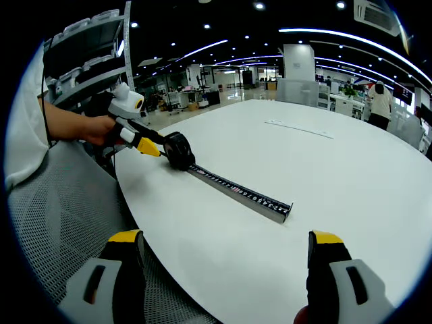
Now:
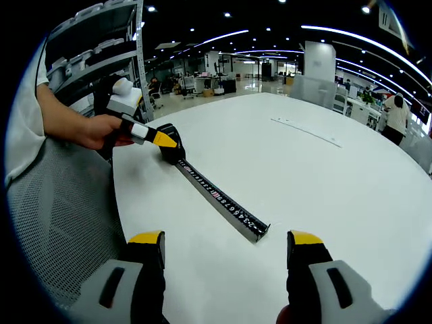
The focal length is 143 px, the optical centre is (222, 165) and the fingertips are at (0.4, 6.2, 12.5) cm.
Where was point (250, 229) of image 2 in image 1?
[277, 211]
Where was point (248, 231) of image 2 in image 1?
[275, 214]
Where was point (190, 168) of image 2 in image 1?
[203, 171]
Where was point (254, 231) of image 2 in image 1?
[281, 212]
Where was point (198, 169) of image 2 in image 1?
[211, 171]
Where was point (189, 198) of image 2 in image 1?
[209, 197]
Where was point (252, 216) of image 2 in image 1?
[274, 200]
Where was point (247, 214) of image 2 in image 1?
[269, 200]
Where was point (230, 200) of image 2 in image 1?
[250, 191]
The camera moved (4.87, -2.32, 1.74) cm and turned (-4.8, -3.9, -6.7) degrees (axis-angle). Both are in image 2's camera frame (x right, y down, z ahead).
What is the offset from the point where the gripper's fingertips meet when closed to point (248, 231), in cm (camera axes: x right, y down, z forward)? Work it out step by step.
Same point in image 1: (275, 214)
Lens distortion: too large to triangulate
Depth by eye ≈ 17.9 cm
Right of the camera ≈ 3.6 cm
Down from the camera ≈ 9.0 cm
Offset = (right, down, depth) − fingertips = (3.6, 9.0, 17.9) − (0.4, 6.2, 12.5) = (3.2, 2.8, 5.4) cm
Would the fingertips close on that exact spot? no
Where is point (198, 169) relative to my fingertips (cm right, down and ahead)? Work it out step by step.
Same point in image 1: (211, 171)
Lens distortion: small
Corrected for the turn = (211, 171) rotated by (4.8, 3.9, 6.7) degrees = (221, 158)
Parallax in x = 221 − 198 = 23 px
Pixels from centre = 221 − 222 = -1 px
Depth = (focal length × move right − pixels from centre × move ahead) / parallax = (143 × 4.87 − (-1) × 1.74) / 23 = (696.41 − (-1.74)) / 23 = 698.15 / 23 = 30.4 cm
Right of the camera = (x − centre x) × depth / focal length = (198 − 222) × 30.4 / 143 = -5.1 cm
Down from the camera = (y − centre y) × depth / focal length = (169 − 165) × 30.4 / 143 = 0.9 cm
Offset = (right, down, depth) − fingertips = (-5.1, 0.9, 30.4) − (0.4, 6.2, 12.5) = (-5.5, -5.3, 17.9) cm
Would the fingertips close on that exact spot? no
